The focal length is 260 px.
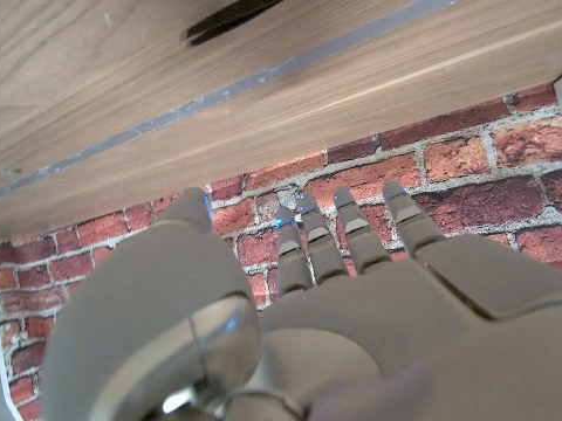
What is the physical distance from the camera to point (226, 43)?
0.618 ft

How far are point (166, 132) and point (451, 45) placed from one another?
0.983ft

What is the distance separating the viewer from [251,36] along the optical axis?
0.611 ft

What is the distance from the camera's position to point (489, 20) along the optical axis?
207 mm

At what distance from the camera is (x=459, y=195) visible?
0.366 meters

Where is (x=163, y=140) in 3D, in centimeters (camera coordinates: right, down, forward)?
(-14.2, -7.8, 32.9)

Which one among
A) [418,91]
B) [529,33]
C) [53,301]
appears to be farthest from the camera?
[53,301]

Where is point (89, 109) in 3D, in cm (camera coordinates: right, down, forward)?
(-16.7, -8.1, 24.1)

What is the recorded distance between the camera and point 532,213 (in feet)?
1.081

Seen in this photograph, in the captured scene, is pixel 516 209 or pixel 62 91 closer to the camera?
pixel 62 91

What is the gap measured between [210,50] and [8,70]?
130 millimetres

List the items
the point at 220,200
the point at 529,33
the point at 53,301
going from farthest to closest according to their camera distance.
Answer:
the point at 53,301, the point at 220,200, the point at 529,33

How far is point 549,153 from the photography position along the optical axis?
13.48 inches

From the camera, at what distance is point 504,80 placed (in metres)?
0.324

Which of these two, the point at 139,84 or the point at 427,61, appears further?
the point at 427,61

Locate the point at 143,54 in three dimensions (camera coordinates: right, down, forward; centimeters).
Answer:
(-9.4, -9.8, 18.7)

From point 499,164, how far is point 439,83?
0.530 ft

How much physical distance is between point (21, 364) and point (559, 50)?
1.201 m

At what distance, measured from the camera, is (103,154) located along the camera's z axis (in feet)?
1.120

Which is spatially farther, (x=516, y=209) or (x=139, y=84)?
(x=516, y=209)

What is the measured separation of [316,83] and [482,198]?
28.7 cm

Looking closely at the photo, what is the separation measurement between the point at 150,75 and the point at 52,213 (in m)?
0.557

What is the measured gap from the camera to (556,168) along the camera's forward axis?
0.334 meters
